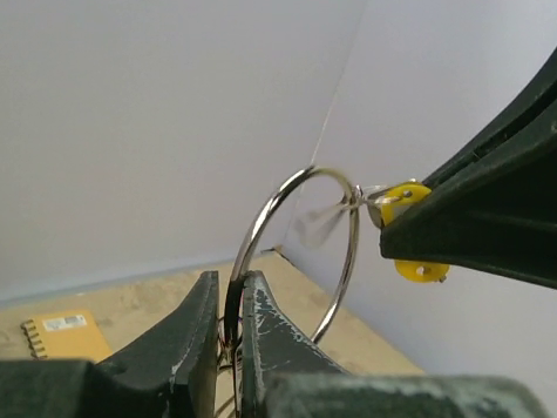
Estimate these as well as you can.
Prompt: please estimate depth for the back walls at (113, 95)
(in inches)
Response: Roughly 22.7in

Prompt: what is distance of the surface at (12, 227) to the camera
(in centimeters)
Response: Roughly 56.9cm

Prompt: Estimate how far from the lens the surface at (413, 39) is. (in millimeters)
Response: Roughly 753mm

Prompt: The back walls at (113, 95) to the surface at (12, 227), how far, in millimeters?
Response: Roughly 213mm

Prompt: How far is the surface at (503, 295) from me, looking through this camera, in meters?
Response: Roughly 0.677m

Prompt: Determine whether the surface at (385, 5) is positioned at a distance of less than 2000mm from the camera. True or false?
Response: True

